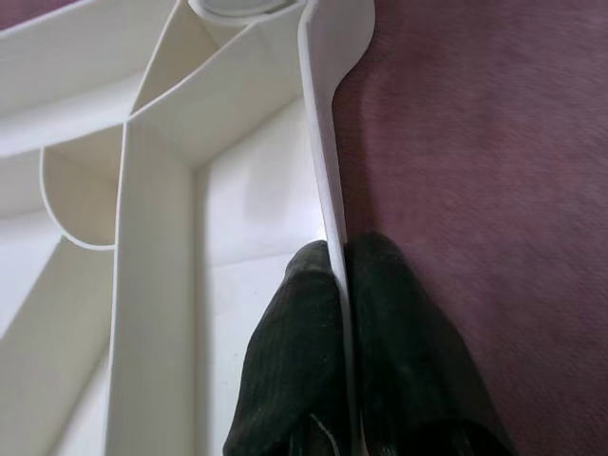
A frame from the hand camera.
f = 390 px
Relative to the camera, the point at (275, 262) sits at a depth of 128 mm.
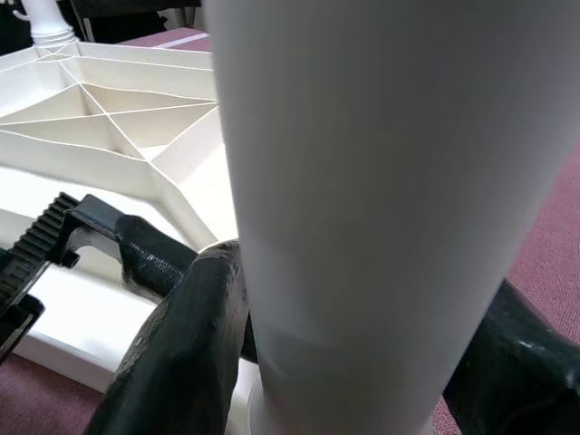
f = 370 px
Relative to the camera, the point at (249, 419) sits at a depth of 87 mm.
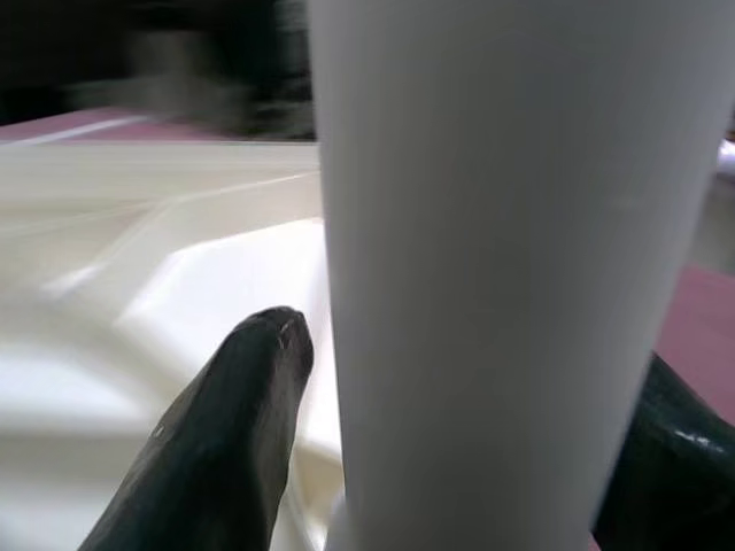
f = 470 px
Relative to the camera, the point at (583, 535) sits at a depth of 66 mm.
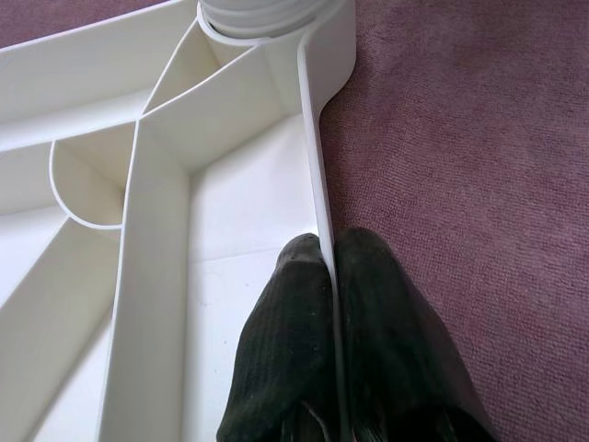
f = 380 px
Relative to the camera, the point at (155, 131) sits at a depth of 140 mm.
